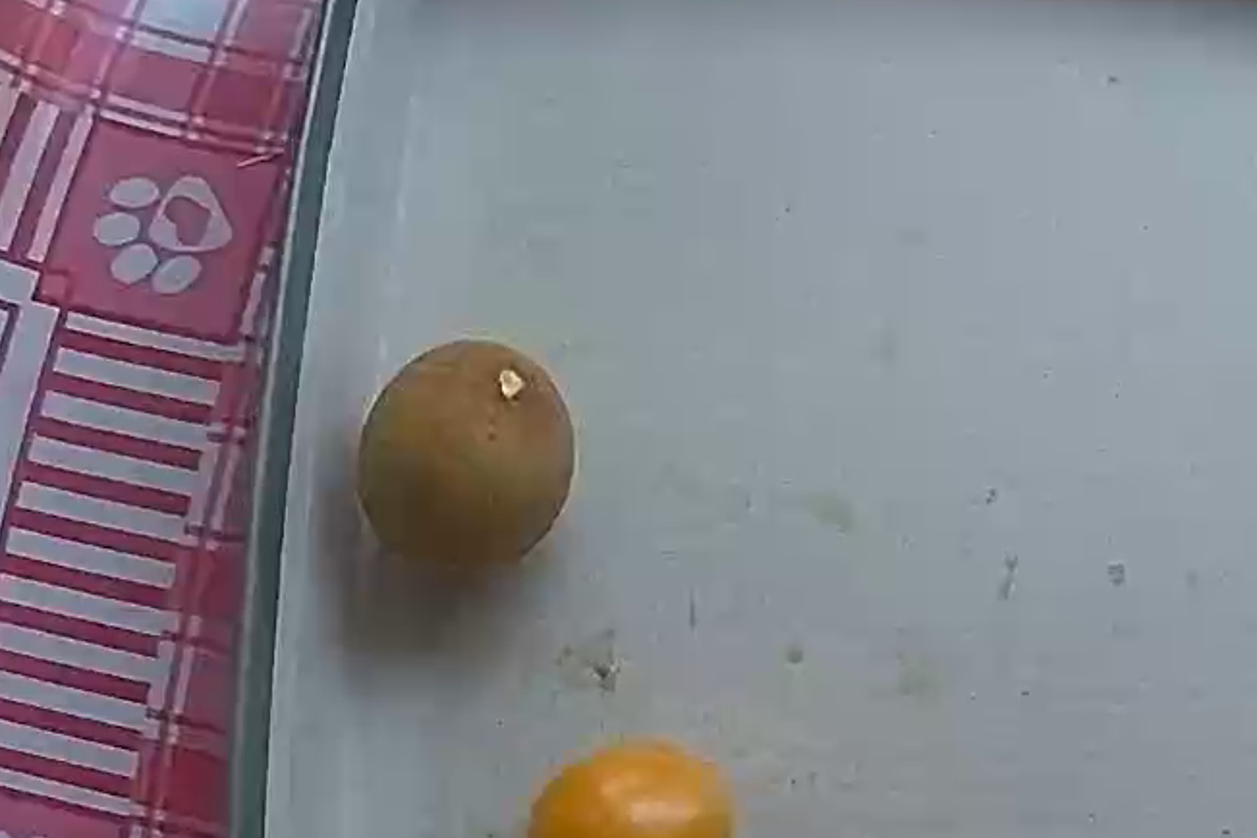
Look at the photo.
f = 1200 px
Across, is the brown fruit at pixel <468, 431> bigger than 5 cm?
no
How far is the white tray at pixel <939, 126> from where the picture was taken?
15.7 cm
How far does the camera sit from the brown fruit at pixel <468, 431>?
13.2 cm
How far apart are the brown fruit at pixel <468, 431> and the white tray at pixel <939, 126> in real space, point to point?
8.2 cm
